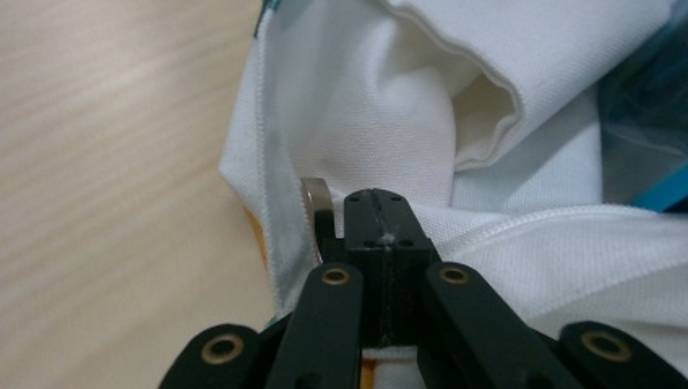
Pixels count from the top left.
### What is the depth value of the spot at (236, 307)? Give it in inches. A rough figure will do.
5 inches

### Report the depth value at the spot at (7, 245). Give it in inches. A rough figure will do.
5 inches

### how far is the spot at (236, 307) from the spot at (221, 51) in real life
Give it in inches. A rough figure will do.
5 inches

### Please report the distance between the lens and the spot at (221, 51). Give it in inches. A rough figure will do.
7 inches

